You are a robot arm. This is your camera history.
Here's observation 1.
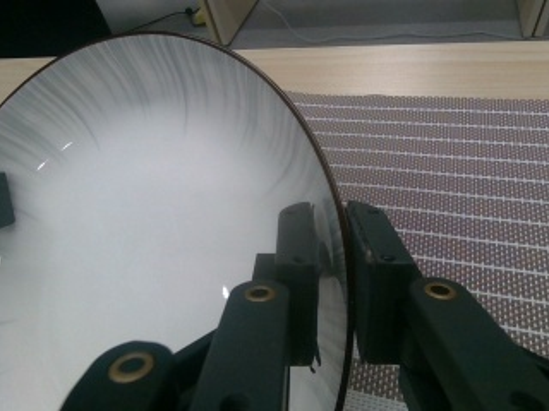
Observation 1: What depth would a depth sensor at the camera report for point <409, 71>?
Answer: about 0.251 meters
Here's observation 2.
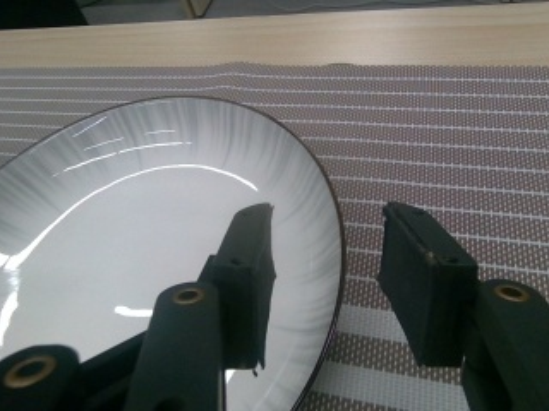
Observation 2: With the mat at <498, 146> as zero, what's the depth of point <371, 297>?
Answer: about -0.028 meters
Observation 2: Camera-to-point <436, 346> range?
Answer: about 0.076 meters
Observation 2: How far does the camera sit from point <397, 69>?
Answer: about 0.226 meters
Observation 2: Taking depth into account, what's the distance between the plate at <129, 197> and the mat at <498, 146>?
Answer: about 0.192 meters
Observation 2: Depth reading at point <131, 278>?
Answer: about 0.180 meters
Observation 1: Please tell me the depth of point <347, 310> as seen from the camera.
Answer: about 0.084 meters
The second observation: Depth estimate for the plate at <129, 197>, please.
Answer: about 0.202 meters
